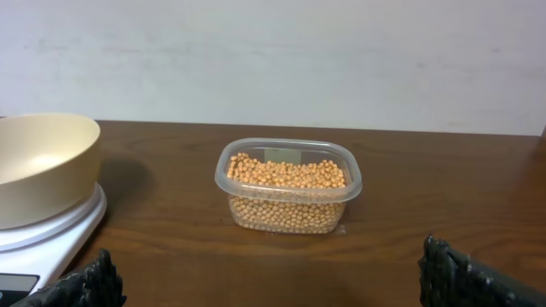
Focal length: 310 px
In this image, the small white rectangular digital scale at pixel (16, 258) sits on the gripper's left.
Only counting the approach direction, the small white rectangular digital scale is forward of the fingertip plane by 149 millimetres.
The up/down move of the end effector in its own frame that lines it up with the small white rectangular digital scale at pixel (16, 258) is 123 millimetres down.
